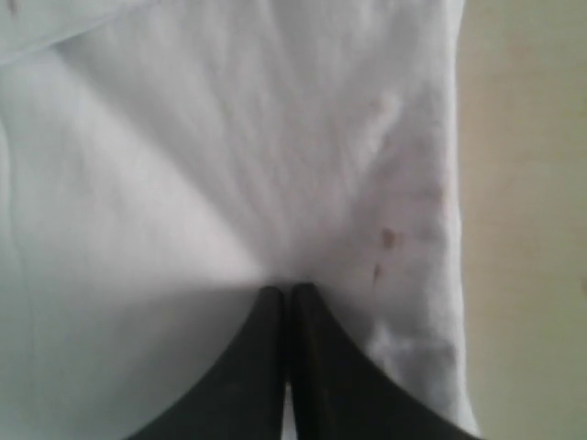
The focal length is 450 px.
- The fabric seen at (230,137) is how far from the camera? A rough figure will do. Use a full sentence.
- The fabric seen at (230,137) appears at a camera distance of 11 centimeters.
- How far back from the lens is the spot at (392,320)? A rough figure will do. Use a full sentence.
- In camera coordinates, the spot at (392,320) has a depth of 11 centimeters.
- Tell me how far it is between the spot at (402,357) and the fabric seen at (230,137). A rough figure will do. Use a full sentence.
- As the crow flies, the spot at (402,357) to the fabric seen at (230,137) is 7 centimeters.
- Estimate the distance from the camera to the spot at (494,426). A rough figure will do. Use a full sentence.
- Along the camera's viewing axis, the spot at (494,426) is 12 centimeters out.
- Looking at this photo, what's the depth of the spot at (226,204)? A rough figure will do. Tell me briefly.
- The depth of the spot at (226,204) is 12 centimeters.
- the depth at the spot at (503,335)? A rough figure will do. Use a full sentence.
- Seen from the camera, the spot at (503,335) lies at a depth of 11 centimeters.
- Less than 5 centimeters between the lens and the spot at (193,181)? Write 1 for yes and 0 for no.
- 0
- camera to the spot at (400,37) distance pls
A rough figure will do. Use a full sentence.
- In this image, the depth of the spot at (400,37) is roughly 11 centimeters.
